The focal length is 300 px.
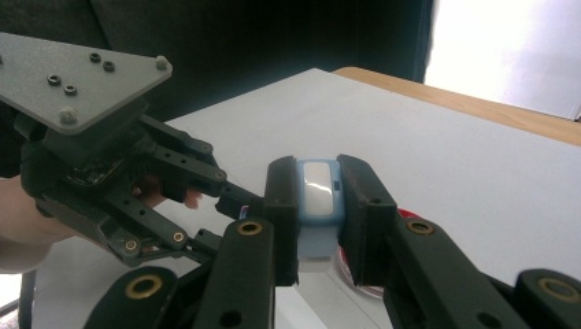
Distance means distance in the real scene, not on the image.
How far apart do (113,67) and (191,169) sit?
70 mm

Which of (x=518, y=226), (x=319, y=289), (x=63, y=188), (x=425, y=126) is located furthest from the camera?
(x=425, y=126)

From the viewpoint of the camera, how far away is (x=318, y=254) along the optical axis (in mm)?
97

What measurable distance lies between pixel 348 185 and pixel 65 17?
1.164 m

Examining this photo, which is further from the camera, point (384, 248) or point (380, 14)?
point (380, 14)

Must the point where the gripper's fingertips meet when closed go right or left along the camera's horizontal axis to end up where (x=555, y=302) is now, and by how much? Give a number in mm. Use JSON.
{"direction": "right", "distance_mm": 37}

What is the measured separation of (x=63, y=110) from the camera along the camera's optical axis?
0.106 m

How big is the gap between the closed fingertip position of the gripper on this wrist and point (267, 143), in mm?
289

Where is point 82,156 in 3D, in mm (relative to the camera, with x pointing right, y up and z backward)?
(-93, 3, -133)

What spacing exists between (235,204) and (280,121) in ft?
0.889

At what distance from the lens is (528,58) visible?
128.6 cm

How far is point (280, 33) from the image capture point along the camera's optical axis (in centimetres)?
126.6

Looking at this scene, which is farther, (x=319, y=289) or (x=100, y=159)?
(x=319, y=289)

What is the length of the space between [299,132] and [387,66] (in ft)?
3.575

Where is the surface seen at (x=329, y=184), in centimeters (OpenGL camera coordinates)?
(1.2, -0.6, -9.1)

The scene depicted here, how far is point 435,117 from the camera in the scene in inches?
15.65

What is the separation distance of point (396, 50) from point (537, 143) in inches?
41.96

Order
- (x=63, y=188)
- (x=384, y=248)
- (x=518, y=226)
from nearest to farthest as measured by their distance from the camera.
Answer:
(x=384, y=248), (x=63, y=188), (x=518, y=226)

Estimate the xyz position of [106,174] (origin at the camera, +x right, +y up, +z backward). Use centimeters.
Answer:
(-9.5, -0.6, -15.3)

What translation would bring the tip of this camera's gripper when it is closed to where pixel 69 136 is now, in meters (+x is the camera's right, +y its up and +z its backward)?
(-0.105, 0.019, -0.016)

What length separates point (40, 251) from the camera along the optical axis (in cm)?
20.1

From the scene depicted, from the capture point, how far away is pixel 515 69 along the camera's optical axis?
1.337 metres

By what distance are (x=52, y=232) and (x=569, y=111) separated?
5.793 ft

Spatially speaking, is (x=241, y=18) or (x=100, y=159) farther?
(x=241, y=18)

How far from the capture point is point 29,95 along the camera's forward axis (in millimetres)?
109

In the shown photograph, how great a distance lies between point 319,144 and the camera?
379mm

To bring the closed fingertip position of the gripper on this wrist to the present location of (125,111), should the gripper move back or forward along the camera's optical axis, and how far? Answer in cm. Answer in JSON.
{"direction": "forward", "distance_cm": 3.0}
